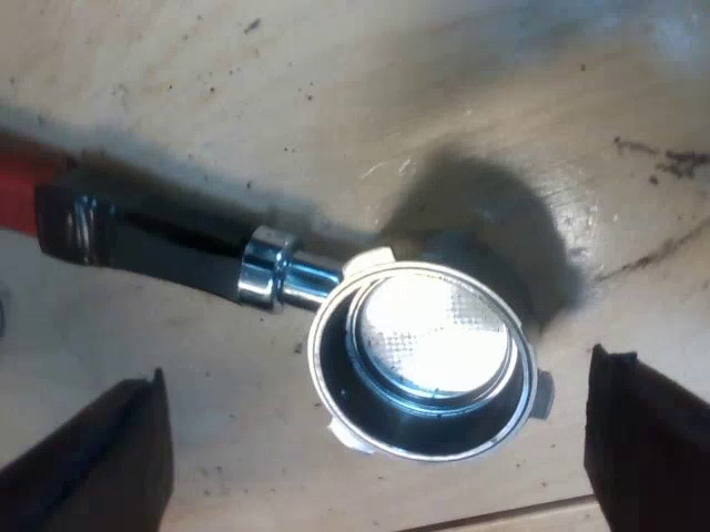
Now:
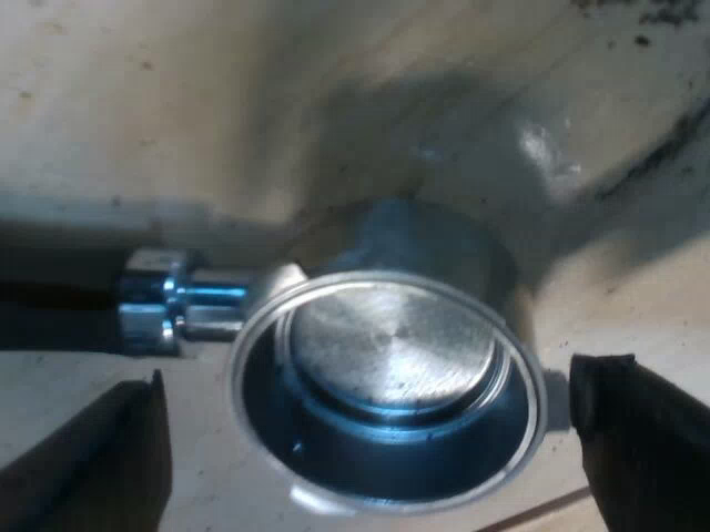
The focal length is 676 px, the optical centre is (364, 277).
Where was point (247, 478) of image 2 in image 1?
[268, 424]
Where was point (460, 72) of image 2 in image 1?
[526, 166]
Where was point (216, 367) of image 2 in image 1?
[277, 328]
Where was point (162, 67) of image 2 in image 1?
[320, 102]
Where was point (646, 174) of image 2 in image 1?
[634, 271]
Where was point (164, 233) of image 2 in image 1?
[276, 216]
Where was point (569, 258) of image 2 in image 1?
[566, 316]
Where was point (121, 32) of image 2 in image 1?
[300, 72]
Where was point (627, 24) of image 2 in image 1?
[646, 167]
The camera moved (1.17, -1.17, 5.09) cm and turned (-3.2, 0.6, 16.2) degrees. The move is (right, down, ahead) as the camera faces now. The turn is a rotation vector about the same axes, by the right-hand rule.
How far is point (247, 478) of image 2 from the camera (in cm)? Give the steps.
In image 1: (268, 424)
Lens distortion: small
With the camera's turn undone = (268, 424) rotated by (3.2, -0.6, -16.2) degrees = (301, 407)
Shift in y = 407 − 478 = -71 px
Pixels from centre = 407 − 277 = 130 px
Depth = (focal length × move down − pixels from centre × move ahead) ÷ shift = (676 × (-1.17) − 130 × 5.09) ÷ (-71) = (-790.92 − 661.7) ÷ (-71) = -1452.62 ÷ (-71) = 20.5 cm
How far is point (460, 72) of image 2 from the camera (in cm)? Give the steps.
In image 1: (526, 166)
Lens distortion: small
With the camera's turn undone = (526, 166) rotated by (3.2, -0.6, -16.2) degrees = (478, 87)
Shift in x = 478 − 460 = 18 px
Pixels from centre = 478 − 364 = 114 px
Depth = (focal length × move right − pixels from centre × move ahead) ÷ shift = (676 × 1.17 − 114 × 5.09) ÷ 18 = (790.92 − 580.26) ÷ 18 = 210.66 ÷ 18 = 11.7 cm
